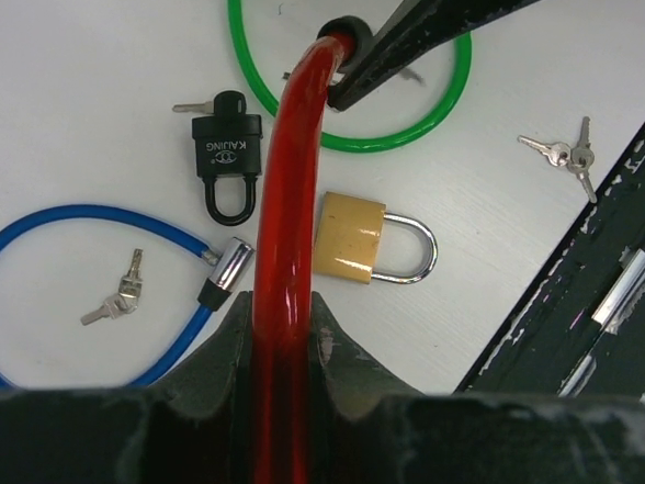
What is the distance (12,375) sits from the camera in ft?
1.253

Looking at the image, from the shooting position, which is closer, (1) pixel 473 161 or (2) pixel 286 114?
(2) pixel 286 114

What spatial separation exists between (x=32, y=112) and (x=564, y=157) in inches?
17.94

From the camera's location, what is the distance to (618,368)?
1.299 ft

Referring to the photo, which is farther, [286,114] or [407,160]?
[407,160]

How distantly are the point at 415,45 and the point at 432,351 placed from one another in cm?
32.9

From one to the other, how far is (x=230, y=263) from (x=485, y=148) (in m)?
0.231

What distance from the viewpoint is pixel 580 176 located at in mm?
404

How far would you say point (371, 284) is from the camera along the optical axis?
39.6cm

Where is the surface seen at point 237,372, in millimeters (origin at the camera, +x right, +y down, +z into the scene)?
(-15, 24, 85)

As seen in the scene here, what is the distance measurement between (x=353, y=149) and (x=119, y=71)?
0.215 m

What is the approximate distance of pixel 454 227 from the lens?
0.401 m

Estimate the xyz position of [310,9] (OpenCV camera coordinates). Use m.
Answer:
(-0.011, -0.201, 0.406)

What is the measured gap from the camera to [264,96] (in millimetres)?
392

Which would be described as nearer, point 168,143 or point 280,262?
point 280,262

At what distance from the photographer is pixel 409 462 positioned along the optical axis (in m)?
0.036

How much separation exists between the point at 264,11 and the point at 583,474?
1.426ft

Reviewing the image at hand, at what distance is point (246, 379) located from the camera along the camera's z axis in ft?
0.292

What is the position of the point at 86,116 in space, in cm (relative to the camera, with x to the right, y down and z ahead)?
(-20.6, -10.9, 39.5)

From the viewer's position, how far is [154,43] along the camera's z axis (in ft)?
1.314

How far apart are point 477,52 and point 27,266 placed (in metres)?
0.425
